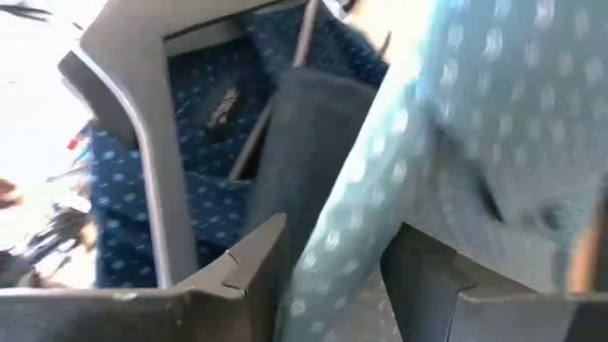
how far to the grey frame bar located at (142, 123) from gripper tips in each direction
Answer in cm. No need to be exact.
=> 10 cm left; 2 cm up; 7 cm forward
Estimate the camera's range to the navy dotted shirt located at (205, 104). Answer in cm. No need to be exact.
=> 25 cm
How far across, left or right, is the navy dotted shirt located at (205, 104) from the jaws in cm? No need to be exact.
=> 9 cm left
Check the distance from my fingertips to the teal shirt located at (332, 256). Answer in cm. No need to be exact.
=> 3 cm
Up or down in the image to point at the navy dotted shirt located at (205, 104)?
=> up
